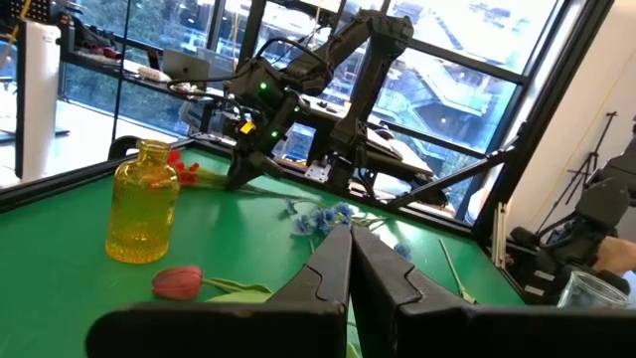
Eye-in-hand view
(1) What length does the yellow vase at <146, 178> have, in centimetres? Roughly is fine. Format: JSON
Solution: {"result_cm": 13}
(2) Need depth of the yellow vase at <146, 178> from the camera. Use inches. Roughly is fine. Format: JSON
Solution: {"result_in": 13}
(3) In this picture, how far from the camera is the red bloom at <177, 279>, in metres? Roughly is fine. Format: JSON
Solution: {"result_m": 0.32}
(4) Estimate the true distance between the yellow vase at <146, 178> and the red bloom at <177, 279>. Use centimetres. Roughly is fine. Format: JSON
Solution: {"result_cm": 11}
